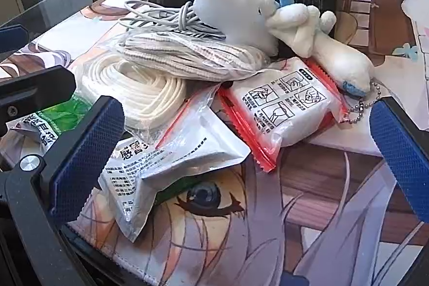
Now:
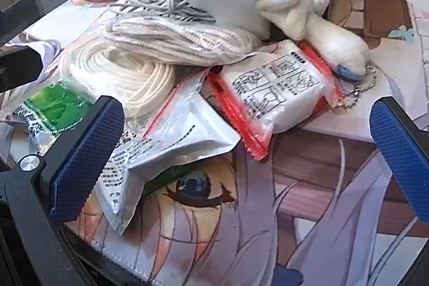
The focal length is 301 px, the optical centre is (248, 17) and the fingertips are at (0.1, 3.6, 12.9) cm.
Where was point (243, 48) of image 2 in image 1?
[254, 64]
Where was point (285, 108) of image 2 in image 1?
[294, 122]
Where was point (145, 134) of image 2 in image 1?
[157, 146]
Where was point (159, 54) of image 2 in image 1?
[171, 69]
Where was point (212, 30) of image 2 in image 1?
[223, 47]
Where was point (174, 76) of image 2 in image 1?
[185, 90]
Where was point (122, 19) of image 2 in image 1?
[134, 33]
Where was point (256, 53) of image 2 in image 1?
[266, 70]
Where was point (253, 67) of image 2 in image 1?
[262, 83]
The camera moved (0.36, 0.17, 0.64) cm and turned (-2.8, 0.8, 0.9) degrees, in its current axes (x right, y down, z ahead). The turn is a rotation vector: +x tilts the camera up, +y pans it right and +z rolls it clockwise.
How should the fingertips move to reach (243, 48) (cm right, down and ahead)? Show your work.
In image 1: (254, 64)
Lens distortion: small
Corrected for the turn = (254, 64) rotated by (2.8, -0.8, -0.9) degrees = (250, 49)
Shift in x = 250 - 243 = 7 px, too small to triangulate
Depth by eye ≈ 16.9 cm
Right of the camera = (x - centre x) · depth / focal length = (243 - 248) · 16.9 / 301 = -0.3 cm
Down from the camera = (y - centre y) · depth / focal length = (48 - 17) · 16.9 / 301 = 1.7 cm
From the fingertips = (right, down, depth) - fingertips = (-0.3, 1.7, 16.9) - (0.1, 3.6, 12.9) = (-0.4, -1.9, 4.0) cm
Between the fingers? no
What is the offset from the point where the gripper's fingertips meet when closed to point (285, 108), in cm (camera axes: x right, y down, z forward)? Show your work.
In image 1: (294, 122)
Lens distortion: small
Corrected for the turn = (294, 122) rotated by (2.8, -0.8, -0.9) degrees = (291, 105)
Shift in x = 291 - 285 = 6 px, too small to triangulate
Depth by eye ≈ 13.6 cm
Right of the camera ≈ 1.8 cm
Down from the camera ≈ 4.3 cm
From the fingertips = (right, down, depth) - fingertips = (1.8, 4.3, 13.6) - (0.1, 3.6, 12.9) = (1.7, 0.7, 0.7) cm
Between the fingers? yes
